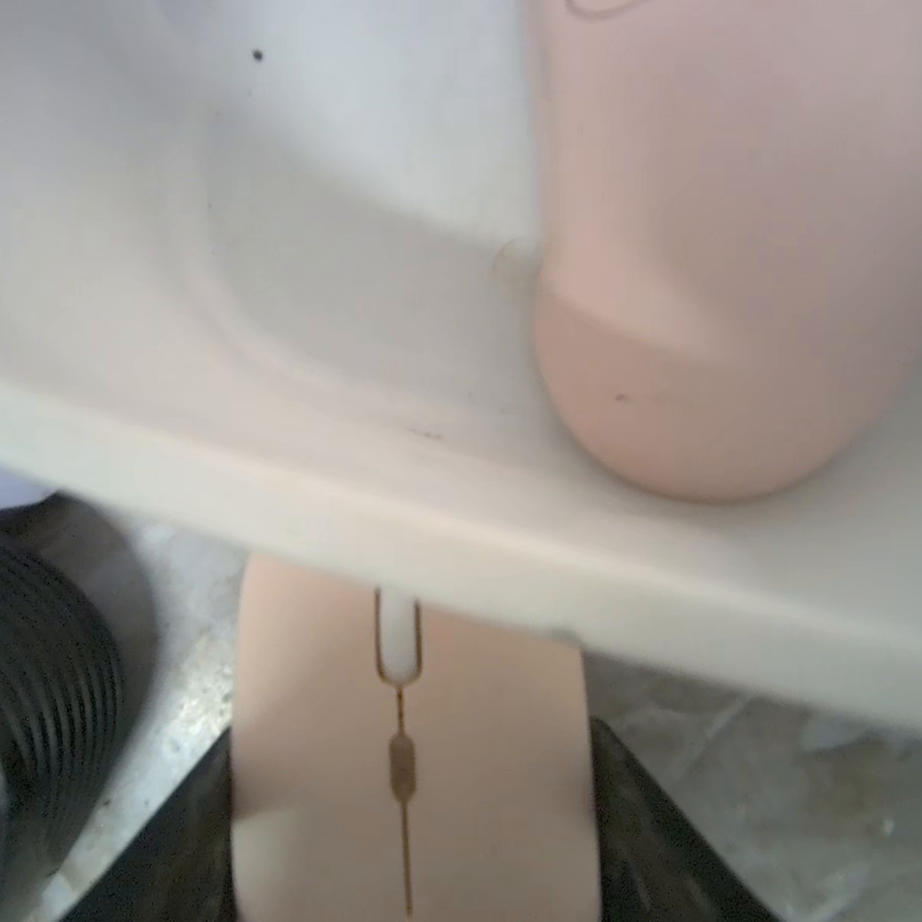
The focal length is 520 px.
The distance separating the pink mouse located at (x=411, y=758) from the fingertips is 2.3 centimeters.
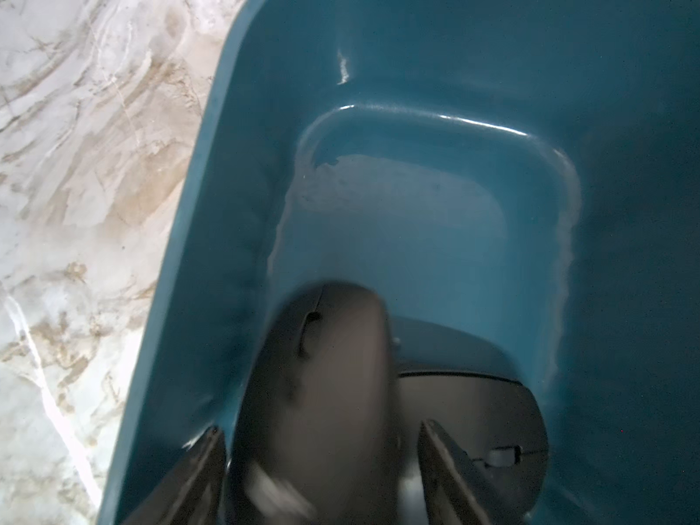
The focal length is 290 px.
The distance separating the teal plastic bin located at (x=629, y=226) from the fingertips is 13.5 centimeters.
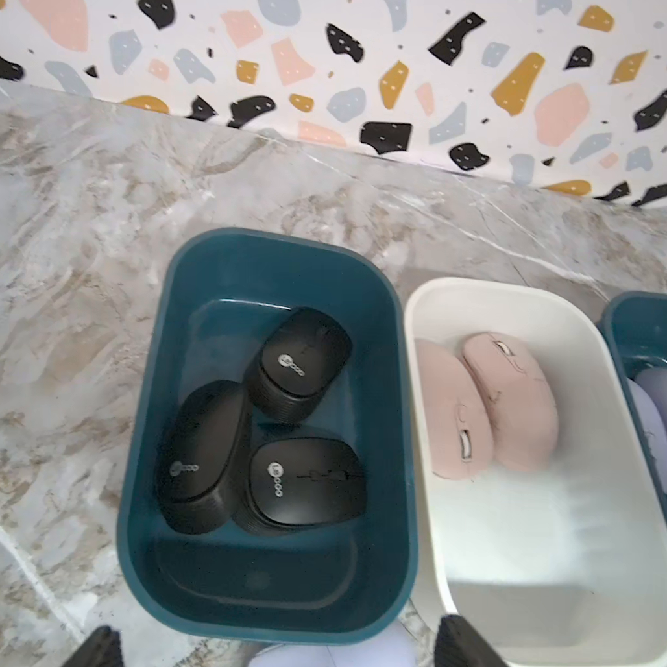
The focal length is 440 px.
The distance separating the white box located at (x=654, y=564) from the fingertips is 30.5 centimeters.
